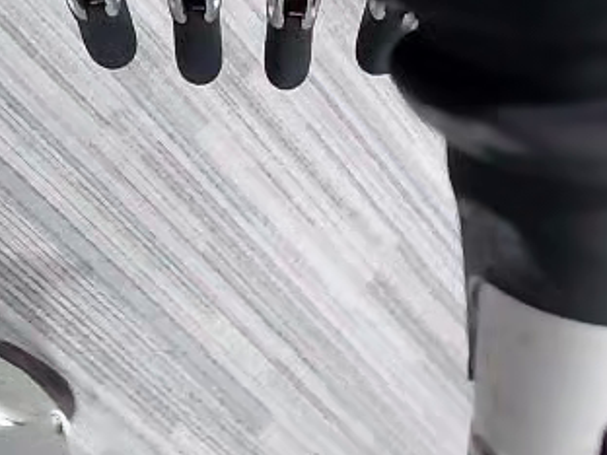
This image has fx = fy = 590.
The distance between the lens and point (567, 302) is 82mm.
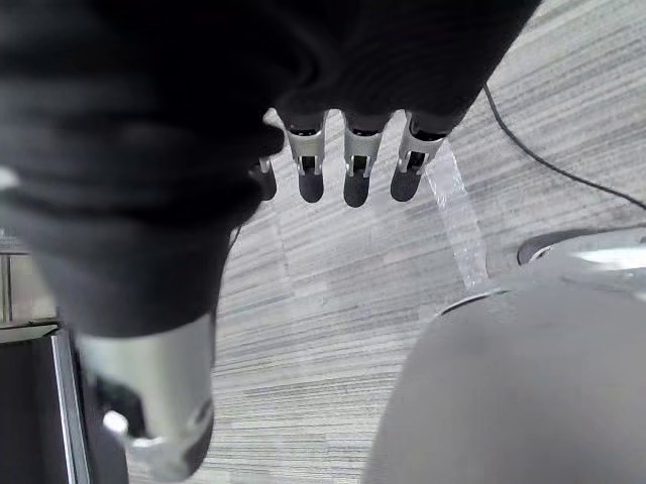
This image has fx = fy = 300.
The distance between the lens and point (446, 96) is 82mm.
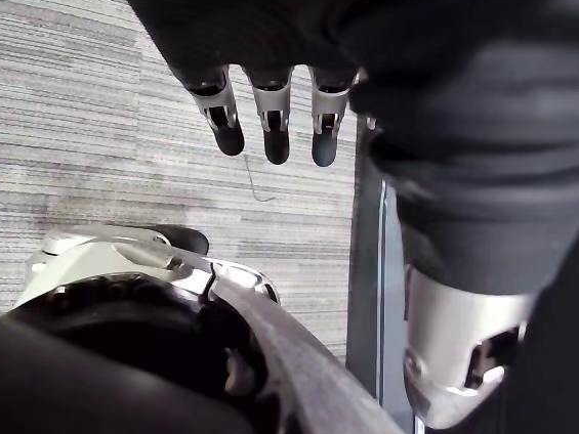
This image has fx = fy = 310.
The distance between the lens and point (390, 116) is 63mm.
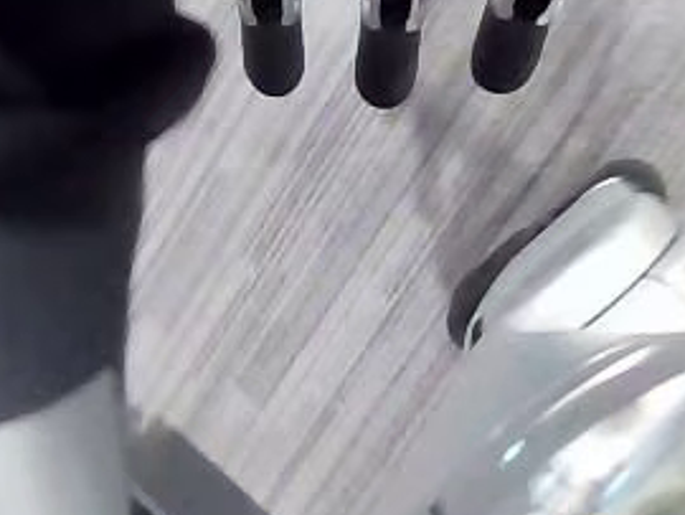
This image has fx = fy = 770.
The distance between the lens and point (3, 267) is 64mm.
